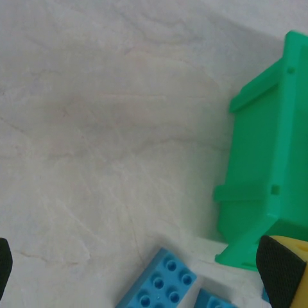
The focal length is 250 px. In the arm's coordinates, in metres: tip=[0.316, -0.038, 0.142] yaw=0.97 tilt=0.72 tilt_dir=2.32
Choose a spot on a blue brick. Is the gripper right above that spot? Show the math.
Blue brick: at (158, 286)
Going straight down, the gripper lands at: (103, 232)
Gap right in the image ~ 0.040 m
Gap up in the image ~ -0.039 m
Image right, in the arm's axes = (cos(yaw), sin(yaw)) = (cos(0.97), sin(0.97)) = (0.565, 0.825)
Image up, in the arm's axes = (-sin(yaw), cos(yaw)) = (-0.825, 0.565)
Move = gap right * image right + gap up * image up = 0.040 * (0.565, 0.825) + (-0.039) * (-0.825, 0.565) = (0.055, 0.011) m
New position = tip + move = (0.316, -0.038) + (0.055, 0.011) = (0.371, -0.027) m
Length of the move = sqrt(0.055**2 + 0.011**2) = 0.056 m
Lined up (within 0.02 m)? 0.056 >= 0.02, so no
